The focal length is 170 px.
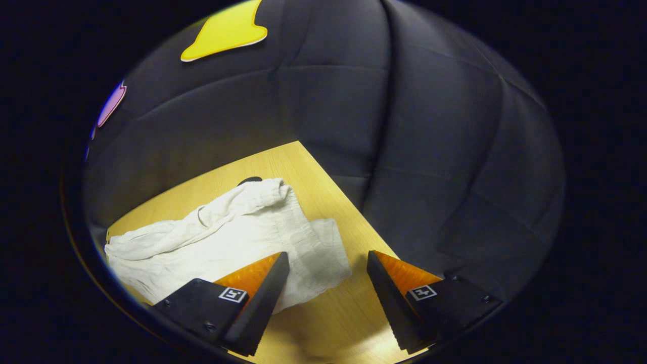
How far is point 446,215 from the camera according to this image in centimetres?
39.8

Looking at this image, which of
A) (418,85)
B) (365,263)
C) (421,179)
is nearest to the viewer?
(365,263)

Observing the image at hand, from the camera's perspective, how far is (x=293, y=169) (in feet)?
1.060

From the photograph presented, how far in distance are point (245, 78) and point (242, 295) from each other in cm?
36.3

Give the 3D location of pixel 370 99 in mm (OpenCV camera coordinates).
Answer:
(120, -259, 358)

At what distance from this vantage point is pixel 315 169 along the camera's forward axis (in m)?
0.316

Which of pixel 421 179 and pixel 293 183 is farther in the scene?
pixel 421 179

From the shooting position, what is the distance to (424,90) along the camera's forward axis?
0.264m

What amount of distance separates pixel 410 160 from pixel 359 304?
1.297 feet

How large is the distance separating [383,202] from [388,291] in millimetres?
468

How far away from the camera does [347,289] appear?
13.1 cm

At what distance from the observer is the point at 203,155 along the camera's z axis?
1.022ft

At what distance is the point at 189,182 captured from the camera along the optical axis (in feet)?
1.104

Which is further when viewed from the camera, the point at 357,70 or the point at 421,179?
the point at 421,179

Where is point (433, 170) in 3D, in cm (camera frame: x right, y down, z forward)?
(29.2, -4.8, 36.1)

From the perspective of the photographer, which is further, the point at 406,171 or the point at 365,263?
the point at 406,171

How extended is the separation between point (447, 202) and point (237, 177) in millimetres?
568

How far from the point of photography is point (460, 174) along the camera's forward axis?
0.318m

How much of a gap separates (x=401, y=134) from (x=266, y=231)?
1.291ft

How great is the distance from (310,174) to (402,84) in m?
0.338

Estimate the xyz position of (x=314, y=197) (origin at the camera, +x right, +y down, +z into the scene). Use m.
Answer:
(-0.016, 0.020, 0.250)

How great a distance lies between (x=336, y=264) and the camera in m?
0.148

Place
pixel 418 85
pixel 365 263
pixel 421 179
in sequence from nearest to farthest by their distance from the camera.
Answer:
1. pixel 365 263
2. pixel 418 85
3. pixel 421 179
